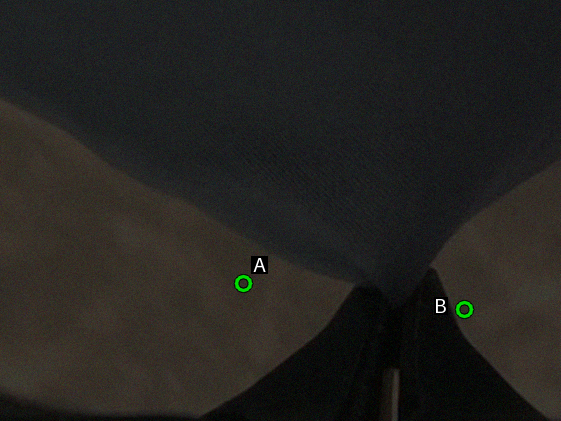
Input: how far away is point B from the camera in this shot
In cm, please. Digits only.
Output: 27.8
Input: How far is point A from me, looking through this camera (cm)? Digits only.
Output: 29.4
